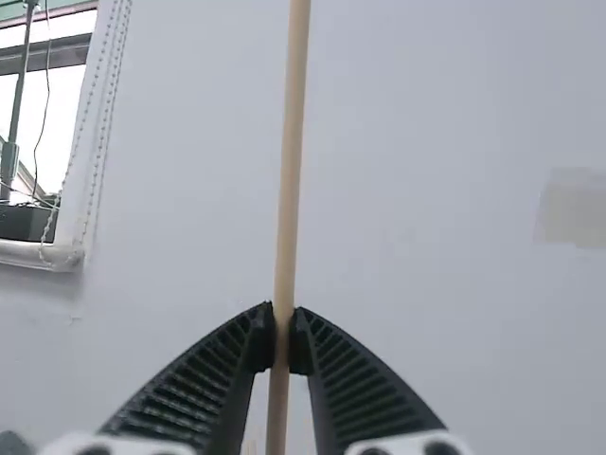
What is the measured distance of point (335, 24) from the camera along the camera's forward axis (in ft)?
1.45

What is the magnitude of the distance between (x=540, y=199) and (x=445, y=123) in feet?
0.34

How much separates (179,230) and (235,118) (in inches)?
5.67

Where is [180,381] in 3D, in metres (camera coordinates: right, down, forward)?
(-0.028, 0.032, 0.091)

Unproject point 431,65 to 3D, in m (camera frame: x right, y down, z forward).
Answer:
(0.109, -0.151, 0.397)

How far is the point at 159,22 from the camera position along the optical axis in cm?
54.8

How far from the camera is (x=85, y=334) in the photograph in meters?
0.54

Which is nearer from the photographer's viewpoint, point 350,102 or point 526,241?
point 526,241

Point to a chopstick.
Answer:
(294, 142)

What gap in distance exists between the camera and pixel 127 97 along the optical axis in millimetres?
554

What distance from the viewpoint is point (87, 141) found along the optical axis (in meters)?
0.57

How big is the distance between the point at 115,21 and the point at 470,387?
2.013 feet

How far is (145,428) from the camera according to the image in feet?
0.26

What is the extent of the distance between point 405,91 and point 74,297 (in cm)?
47.3

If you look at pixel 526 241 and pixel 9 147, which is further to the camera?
pixel 9 147

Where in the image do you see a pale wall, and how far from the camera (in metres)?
[425,191], 0.384 metres

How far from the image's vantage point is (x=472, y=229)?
363mm

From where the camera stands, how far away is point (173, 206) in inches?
19.84

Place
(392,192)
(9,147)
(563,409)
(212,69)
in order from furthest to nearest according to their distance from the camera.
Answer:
(9,147)
(212,69)
(392,192)
(563,409)
